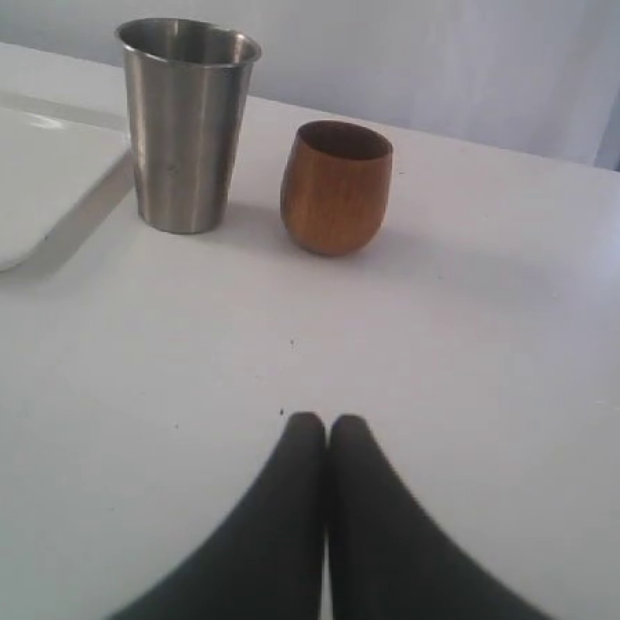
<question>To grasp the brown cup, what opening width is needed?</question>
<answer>73 millimetres</answer>
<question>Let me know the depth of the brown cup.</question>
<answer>445 millimetres</answer>
